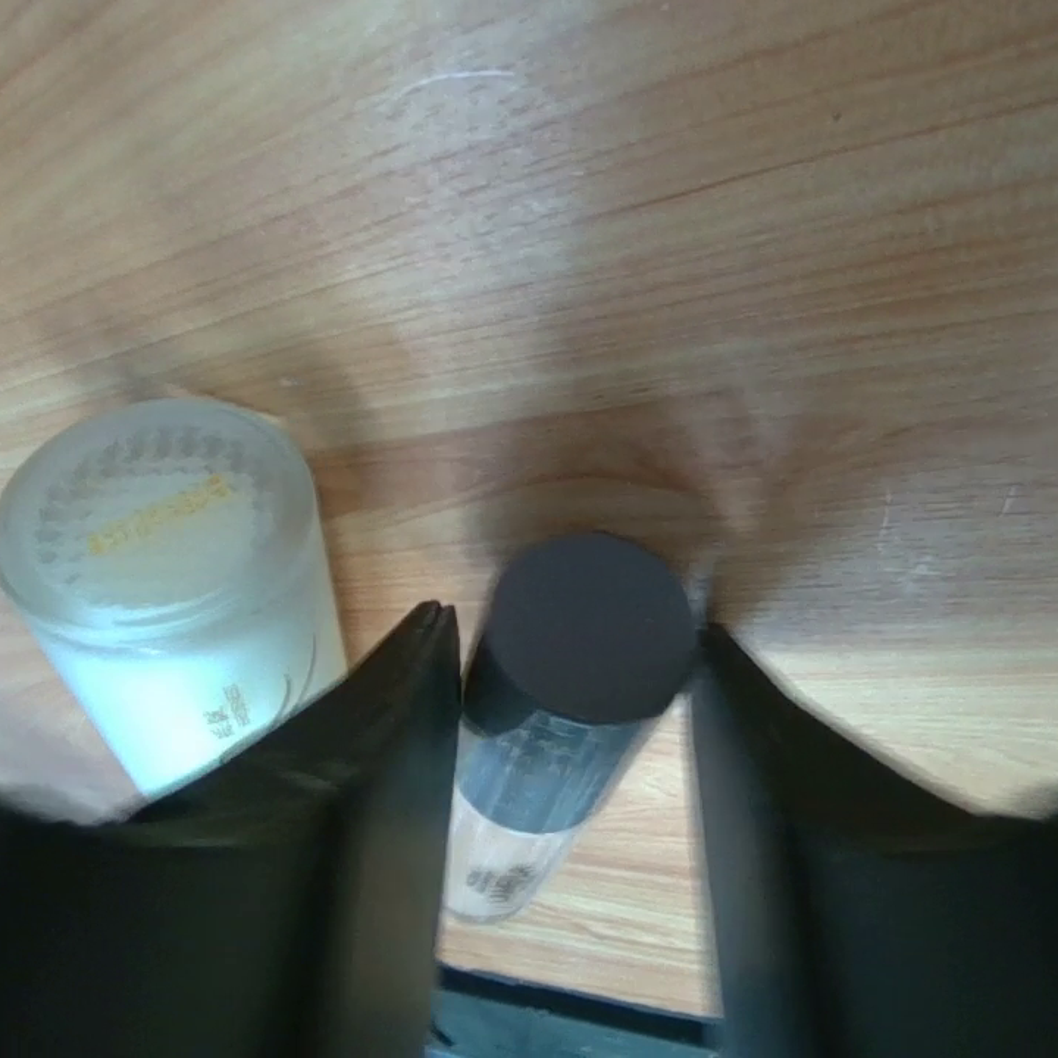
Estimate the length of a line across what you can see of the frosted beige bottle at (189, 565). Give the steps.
Actual size ≈ 4.4 cm
Edges: (47, 658), (314, 484)
Size in pixels = √((314 − 47)² + (658 − 484)²) = 319 px
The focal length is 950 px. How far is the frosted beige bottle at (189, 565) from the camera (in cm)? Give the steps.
Distance = focal length × actual size / size in pixels = 950 × 4.4 / 319 = 13.1 cm
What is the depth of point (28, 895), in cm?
3.7
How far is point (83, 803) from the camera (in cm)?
37.1
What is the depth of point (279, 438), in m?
0.14
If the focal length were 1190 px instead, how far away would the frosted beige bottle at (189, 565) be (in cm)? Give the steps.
Distance = focal length × actual size / size in pixels = 1190 × 4.4 / 319 = 16.4 cm
